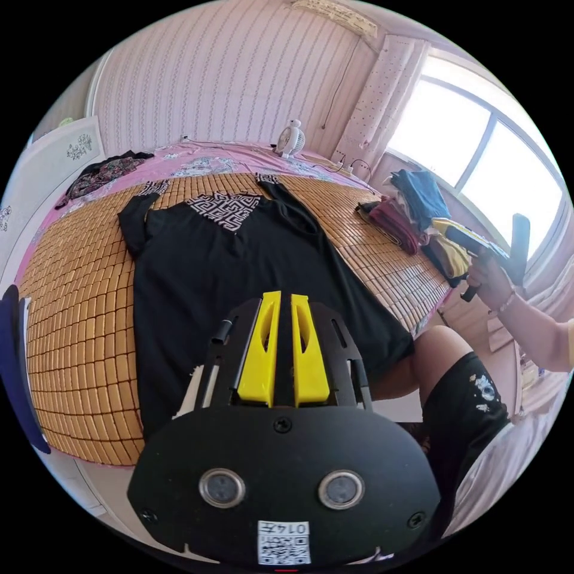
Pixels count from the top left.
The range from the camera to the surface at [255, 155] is 38.0 in.
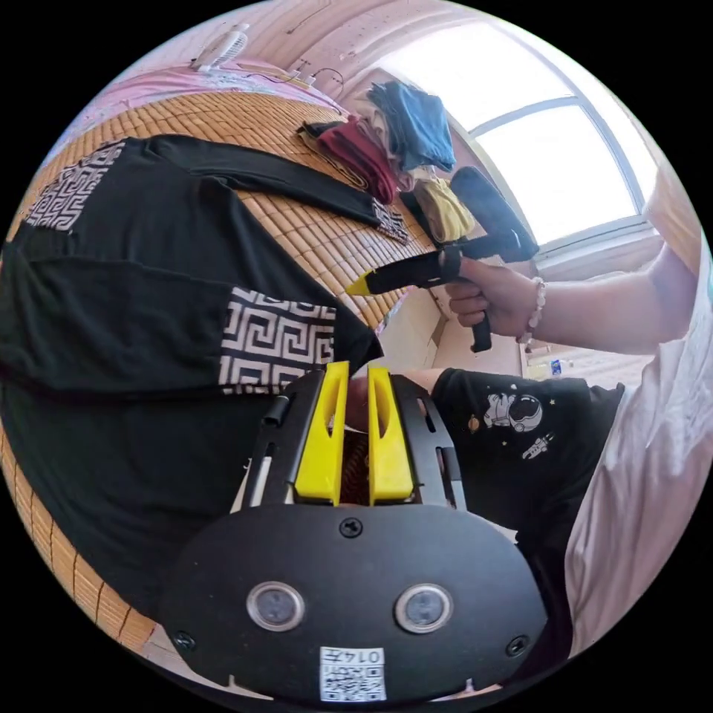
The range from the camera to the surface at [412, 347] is 62.5 in.
